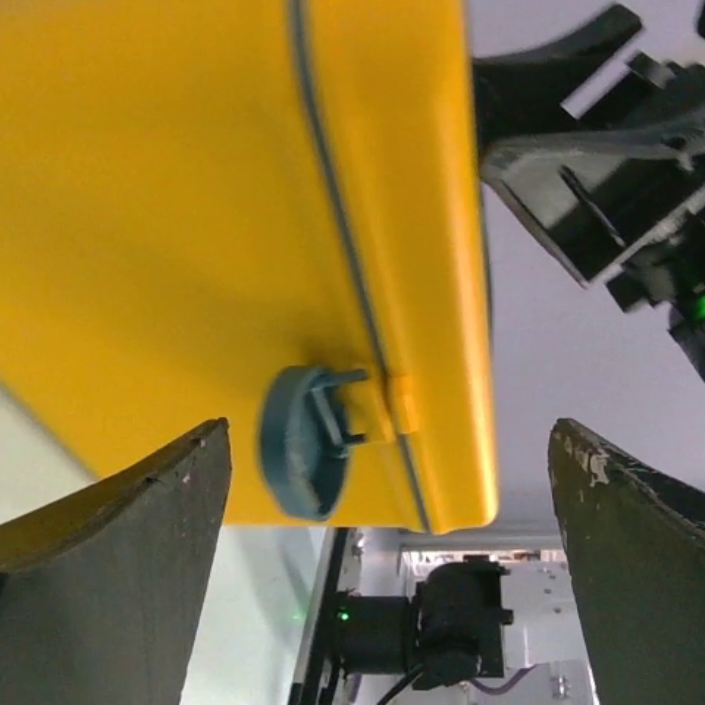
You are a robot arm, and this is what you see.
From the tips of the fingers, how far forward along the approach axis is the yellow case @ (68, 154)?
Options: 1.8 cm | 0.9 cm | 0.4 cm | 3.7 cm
3.7 cm
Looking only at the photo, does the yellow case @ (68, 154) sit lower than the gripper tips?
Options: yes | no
no
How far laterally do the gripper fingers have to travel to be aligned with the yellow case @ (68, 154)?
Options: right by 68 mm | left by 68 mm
left by 68 mm
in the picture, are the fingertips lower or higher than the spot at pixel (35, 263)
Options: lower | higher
lower
